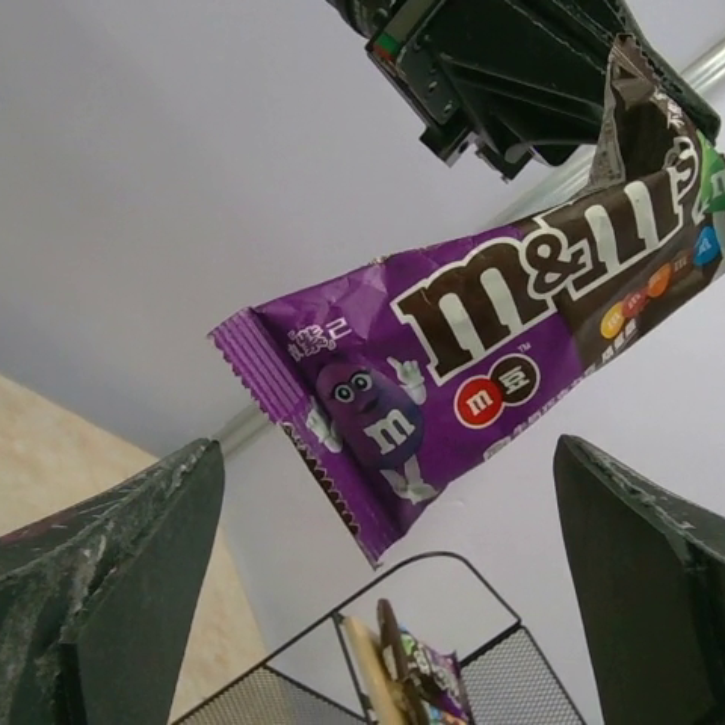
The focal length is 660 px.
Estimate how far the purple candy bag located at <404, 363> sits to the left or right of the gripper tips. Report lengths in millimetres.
Right by 3mm
